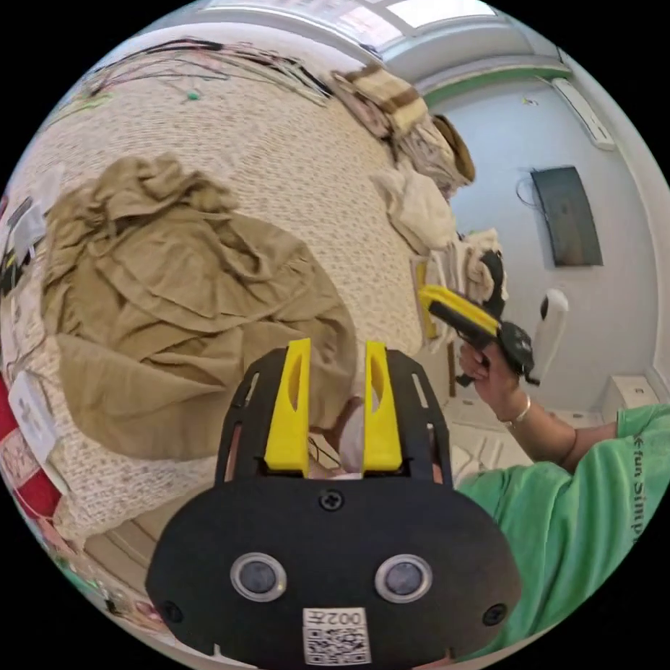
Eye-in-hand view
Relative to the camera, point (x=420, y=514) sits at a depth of 3.9 cm.
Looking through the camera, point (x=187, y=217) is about 20.7 cm away.
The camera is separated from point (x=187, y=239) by 21.0 cm.
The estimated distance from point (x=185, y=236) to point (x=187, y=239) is 0.5 cm.
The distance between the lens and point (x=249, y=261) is 26.4 cm.
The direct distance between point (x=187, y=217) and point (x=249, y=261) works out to 11.3 cm.
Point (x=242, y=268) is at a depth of 25.5 cm.
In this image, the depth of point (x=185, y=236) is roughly 20.8 cm.
